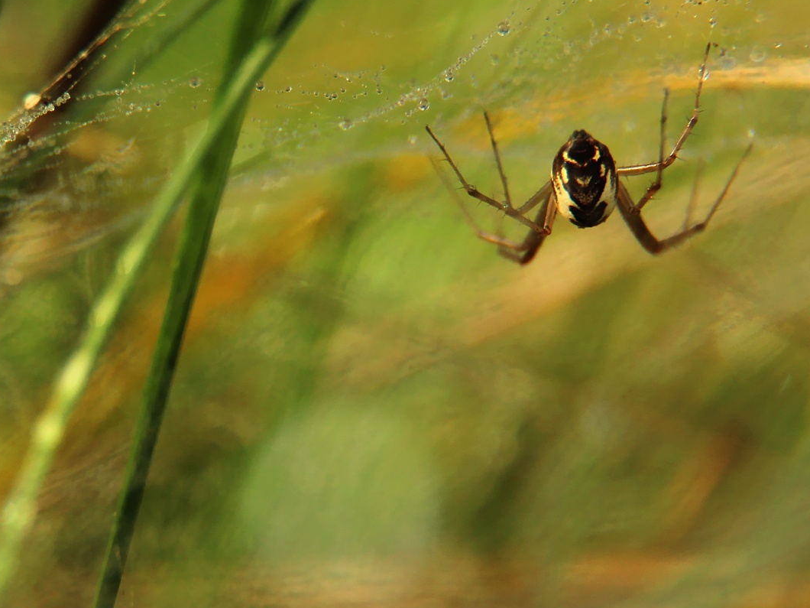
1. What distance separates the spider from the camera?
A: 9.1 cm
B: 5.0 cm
B
